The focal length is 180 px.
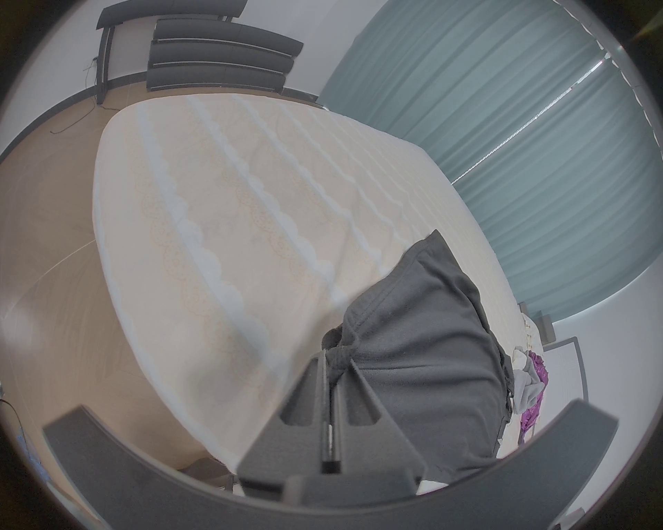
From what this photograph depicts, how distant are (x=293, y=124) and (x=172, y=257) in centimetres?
28.5

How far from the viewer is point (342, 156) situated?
0.286 metres

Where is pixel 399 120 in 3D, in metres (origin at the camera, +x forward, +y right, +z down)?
(1.237, 0.598, -1.252)

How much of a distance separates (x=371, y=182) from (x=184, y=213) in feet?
0.933

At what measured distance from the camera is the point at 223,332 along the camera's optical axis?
0.102m

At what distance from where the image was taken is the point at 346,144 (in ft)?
1.070

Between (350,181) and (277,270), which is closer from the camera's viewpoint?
(277,270)

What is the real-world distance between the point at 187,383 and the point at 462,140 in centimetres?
178.2

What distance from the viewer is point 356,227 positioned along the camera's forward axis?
216mm

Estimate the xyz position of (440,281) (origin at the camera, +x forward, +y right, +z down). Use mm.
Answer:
(244, 164, 25)

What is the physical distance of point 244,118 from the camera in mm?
198

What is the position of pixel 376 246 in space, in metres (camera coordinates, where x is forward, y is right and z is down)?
(0.220, 0.057, -0.023)

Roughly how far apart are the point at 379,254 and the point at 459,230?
0.506m

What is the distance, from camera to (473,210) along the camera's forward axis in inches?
47.21

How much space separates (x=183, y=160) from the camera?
12.8 centimetres

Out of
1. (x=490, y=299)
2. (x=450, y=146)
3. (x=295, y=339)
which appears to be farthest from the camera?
(x=450, y=146)

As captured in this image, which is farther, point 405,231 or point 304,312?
point 405,231

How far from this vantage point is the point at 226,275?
117 mm

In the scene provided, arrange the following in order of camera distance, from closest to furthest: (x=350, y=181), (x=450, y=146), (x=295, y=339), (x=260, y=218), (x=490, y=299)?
1. (x=295, y=339)
2. (x=260, y=218)
3. (x=350, y=181)
4. (x=490, y=299)
5. (x=450, y=146)

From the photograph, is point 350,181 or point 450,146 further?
point 450,146

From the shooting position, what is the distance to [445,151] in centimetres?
114.0

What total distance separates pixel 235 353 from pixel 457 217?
798mm

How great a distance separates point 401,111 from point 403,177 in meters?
1.394
